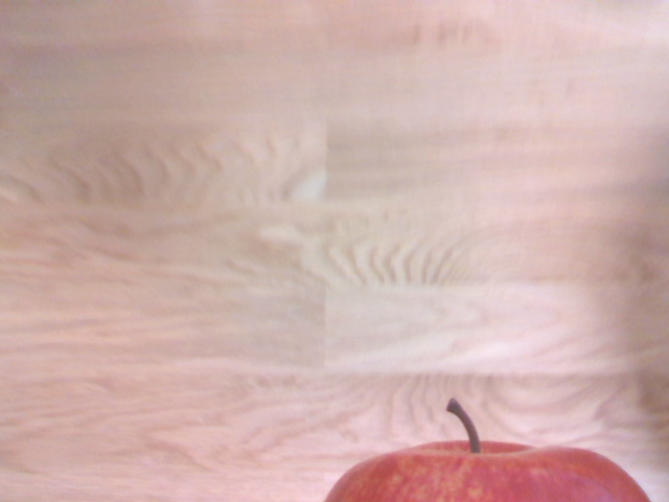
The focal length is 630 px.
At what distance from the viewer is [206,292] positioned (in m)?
0.35

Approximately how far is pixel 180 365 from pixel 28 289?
9.6 centimetres

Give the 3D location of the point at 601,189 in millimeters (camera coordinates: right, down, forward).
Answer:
(146, -30, 352)

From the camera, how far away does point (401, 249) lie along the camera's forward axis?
1.149 feet

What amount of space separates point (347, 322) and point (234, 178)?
10.5 cm

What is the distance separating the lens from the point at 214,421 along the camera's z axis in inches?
13.25

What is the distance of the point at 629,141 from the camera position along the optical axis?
358 mm

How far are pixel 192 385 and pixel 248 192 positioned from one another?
110 millimetres

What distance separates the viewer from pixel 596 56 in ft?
1.22

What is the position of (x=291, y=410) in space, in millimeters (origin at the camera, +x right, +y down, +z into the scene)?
(-24, 87, 336)

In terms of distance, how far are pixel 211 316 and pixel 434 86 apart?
0.18 meters

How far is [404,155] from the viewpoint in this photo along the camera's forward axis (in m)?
0.36

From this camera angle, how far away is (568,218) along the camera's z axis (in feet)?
1.15

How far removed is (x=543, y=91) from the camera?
1.203 feet

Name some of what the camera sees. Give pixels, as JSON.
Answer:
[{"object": "red apple", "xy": [487, 475]}]
